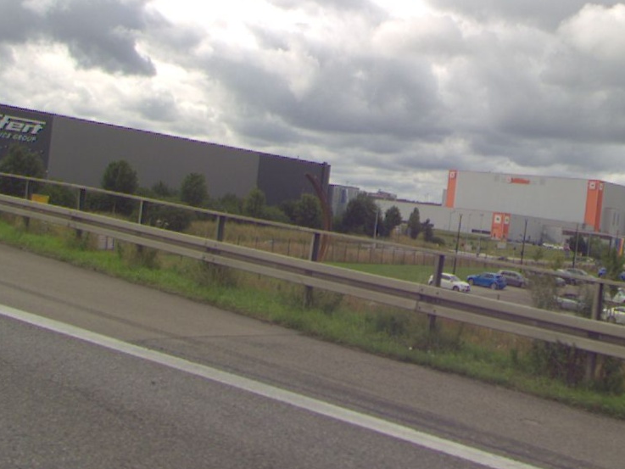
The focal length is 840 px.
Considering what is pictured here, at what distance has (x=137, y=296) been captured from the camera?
437 inches

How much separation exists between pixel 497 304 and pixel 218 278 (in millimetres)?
4764

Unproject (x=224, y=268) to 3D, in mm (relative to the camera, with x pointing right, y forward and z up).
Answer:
(-1230, 12380, -462)

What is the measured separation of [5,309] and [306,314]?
3393mm

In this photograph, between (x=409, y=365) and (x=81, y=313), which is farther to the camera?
(x=81, y=313)

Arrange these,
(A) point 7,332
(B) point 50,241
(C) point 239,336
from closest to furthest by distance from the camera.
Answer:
1. (A) point 7,332
2. (C) point 239,336
3. (B) point 50,241

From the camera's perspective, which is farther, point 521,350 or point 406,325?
point 406,325

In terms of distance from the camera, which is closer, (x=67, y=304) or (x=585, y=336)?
(x=585, y=336)

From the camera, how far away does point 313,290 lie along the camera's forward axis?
10906mm

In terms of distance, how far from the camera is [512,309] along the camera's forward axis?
8.77 meters

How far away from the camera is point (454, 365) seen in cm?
868

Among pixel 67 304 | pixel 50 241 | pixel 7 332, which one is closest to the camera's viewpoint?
pixel 7 332

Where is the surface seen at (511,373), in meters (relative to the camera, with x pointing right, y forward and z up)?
(2.07, 8.51, -1.38)

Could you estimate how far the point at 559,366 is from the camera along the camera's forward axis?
8511mm

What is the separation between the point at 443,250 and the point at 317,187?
2375 inches

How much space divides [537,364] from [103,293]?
5.48 meters

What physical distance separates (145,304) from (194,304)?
2.95 ft

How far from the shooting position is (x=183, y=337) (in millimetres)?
8459

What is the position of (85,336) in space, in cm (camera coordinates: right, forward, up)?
(-202, 791, -88)

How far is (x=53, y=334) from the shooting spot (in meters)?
7.82

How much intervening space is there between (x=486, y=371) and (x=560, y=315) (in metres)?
0.95

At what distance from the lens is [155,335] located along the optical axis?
8.38 m

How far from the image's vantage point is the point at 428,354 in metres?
8.95
